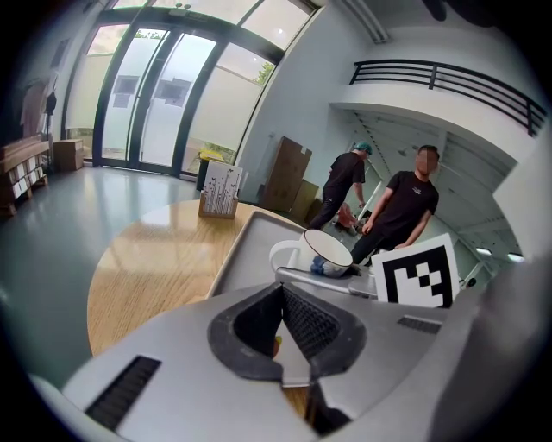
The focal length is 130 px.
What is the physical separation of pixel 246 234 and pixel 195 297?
17.3cm

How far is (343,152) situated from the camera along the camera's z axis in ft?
9.171

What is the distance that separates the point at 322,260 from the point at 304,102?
271.1 cm

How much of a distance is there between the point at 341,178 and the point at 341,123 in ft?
6.442

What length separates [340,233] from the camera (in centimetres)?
378.1

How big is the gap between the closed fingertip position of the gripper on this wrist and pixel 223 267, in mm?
118

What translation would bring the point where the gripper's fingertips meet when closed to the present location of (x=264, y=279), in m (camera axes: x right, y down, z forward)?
(-0.030, 0.051, 0.107)

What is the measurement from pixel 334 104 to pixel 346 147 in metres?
1.128

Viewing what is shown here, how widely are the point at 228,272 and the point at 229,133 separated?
240.1 cm

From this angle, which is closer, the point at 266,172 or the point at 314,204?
the point at 266,172

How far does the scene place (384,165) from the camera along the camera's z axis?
3710 mm

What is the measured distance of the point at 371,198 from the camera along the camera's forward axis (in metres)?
4.739

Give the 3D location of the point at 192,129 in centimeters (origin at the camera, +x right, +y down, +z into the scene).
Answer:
(-131.6, -141.6, 158.3)

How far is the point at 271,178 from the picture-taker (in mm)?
2110

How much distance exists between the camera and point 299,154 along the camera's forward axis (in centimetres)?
213.4

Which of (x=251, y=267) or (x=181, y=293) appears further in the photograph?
(x=251, y=267)

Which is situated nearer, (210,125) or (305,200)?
(210,125)

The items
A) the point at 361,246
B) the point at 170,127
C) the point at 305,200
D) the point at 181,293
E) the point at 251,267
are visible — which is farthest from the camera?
the point at 305,200

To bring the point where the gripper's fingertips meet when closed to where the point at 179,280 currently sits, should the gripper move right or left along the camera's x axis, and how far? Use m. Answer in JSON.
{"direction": "left", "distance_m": 0.157}

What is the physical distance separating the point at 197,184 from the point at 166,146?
2.776 feet

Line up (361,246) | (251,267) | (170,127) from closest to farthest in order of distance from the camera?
(251,267), (361,246), (170,127)

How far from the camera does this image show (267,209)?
7.947 ft

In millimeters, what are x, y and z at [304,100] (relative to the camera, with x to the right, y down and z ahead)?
(468, -2083, 1765)

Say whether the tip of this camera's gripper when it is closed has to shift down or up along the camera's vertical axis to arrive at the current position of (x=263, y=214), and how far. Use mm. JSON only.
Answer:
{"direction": "up", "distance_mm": 72}

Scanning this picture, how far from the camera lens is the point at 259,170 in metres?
2.199

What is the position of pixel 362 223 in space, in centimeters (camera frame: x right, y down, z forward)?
(318.3, 10.3, 434.2)

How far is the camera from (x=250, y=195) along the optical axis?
224.4 cm
